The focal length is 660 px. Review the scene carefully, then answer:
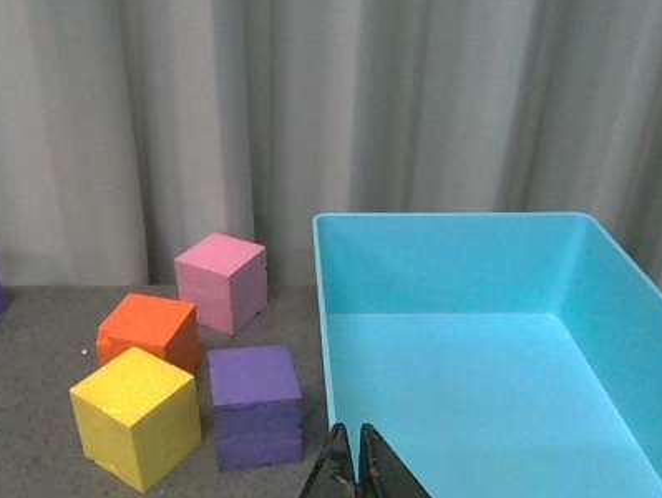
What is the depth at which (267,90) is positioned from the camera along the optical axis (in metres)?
0.62

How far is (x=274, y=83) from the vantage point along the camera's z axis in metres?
0.62

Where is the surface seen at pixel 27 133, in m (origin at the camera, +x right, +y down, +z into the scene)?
(-0.269, -0.102, 0.573)

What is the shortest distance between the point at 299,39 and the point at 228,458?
0.37 metres

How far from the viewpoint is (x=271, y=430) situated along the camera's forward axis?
42.5 cm

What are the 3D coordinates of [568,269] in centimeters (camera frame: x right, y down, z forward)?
(20.9, 1.9, 60.0)

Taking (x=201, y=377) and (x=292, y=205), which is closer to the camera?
(x=201, y=377)

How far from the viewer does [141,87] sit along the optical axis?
59.9 cm

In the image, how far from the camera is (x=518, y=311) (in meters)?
0.62

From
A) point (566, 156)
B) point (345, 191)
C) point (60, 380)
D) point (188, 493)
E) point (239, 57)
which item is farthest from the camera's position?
point (566, 156)

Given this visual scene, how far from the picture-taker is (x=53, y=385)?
1.663 feet

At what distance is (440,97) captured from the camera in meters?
0.64

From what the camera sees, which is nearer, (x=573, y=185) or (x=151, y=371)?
(x=151, y=371)

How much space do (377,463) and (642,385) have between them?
0.45 m

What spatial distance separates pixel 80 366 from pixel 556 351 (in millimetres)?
402

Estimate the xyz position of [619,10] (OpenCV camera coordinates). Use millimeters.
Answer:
(249, -205, 604)

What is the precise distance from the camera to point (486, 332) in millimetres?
594

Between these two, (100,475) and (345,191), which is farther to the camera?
(345,191)

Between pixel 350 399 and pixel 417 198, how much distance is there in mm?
259

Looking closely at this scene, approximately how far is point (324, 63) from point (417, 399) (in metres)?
0.30

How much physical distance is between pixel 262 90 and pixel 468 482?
1.258ft

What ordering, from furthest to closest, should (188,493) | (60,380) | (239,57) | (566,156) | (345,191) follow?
(566,156), (345,191), (239,57), (60,380), (188,493)

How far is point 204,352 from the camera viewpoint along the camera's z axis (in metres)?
0.56
